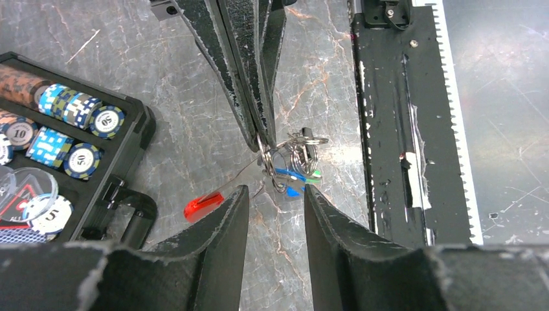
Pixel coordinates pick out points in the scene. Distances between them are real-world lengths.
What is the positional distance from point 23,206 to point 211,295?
33.8 centimetres

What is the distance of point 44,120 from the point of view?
0.321 metres

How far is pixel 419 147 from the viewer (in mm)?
359

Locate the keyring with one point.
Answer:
(303,155)

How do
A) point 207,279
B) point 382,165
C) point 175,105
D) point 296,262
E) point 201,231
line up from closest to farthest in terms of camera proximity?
point 207,279 → point 201,231 → point 296,262 → point 382,165 → point 175,105

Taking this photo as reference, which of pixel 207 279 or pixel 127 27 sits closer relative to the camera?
pixel 207 279

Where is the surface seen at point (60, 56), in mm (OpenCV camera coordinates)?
(-316, -144, 401)

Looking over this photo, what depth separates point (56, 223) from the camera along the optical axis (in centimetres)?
29.5

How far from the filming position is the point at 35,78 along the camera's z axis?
321 mm

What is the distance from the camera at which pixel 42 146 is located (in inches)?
12.07

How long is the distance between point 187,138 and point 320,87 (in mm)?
191

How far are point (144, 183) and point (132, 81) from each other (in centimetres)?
14.6

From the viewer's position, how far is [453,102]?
371 mm

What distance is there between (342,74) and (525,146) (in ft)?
0.823

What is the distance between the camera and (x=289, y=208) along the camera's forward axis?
348 millimetres

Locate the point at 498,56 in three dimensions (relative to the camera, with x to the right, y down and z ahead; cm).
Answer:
(30.4, -13.8, 38.4)

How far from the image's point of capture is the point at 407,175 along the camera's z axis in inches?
13.88

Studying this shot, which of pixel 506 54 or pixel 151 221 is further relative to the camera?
pixel 506 54
